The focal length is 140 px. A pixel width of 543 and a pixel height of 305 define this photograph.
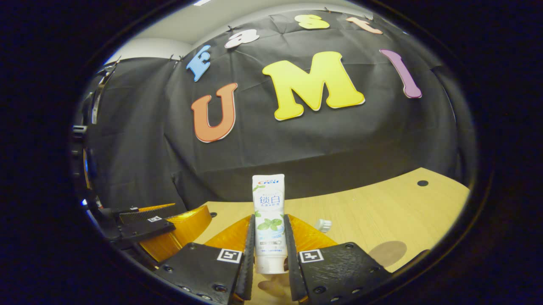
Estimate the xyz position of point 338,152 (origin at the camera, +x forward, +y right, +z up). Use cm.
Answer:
(44.4, 23.1, 1.2)

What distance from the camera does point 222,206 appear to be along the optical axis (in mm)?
563

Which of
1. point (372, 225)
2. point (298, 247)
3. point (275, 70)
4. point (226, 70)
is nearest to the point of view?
point (298, 247)

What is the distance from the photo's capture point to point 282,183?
0.15 meters

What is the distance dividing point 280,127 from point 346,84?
0.33m

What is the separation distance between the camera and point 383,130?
1.198ft

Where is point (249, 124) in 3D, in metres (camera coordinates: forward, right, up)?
(0.549, -0.100, 0.146)

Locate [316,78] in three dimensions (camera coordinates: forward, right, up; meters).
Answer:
(0.428, 0.166, 0.342)

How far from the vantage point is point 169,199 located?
713 millimetres

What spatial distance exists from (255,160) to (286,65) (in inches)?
19.23

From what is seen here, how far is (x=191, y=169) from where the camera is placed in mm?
670

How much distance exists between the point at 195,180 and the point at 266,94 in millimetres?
638

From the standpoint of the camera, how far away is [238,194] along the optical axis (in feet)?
1.94

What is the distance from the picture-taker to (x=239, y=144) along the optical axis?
1.858 ft

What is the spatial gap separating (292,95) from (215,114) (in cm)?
38.2

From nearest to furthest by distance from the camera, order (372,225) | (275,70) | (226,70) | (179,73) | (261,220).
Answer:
1. (261,220)
2. (372,225)
3. (275,70)
4. (226,70)
5. (179,73)

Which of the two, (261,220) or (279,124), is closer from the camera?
(261,220)

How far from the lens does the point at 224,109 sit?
1.914 feet

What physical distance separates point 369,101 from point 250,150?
1.711ft

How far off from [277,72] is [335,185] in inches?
22.77

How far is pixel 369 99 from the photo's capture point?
0.36 meters

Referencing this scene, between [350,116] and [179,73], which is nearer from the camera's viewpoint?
[350,116]

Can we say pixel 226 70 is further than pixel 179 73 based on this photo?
No
